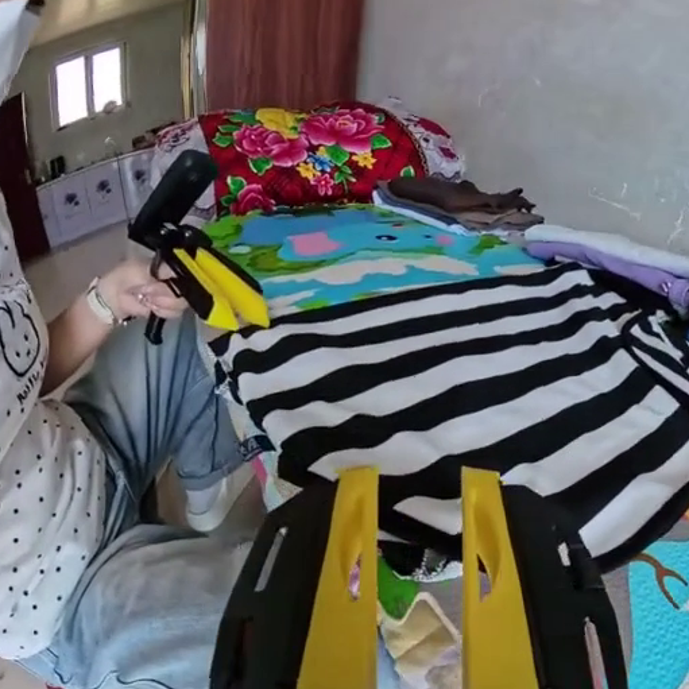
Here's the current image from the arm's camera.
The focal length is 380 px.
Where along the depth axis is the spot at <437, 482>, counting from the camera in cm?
Roughly 23.6 cm.
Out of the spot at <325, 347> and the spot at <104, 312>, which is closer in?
The spot at <325, 347> sits closer.
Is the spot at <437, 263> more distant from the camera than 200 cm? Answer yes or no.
No
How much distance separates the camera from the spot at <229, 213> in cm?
I'd estimate 103.6 cm.
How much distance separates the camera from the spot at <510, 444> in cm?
I'd estimate 27.1 cm.
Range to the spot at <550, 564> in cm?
Approximately 6.4 cm.
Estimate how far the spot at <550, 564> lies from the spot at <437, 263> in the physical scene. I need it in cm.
About 69.9 cm apart.
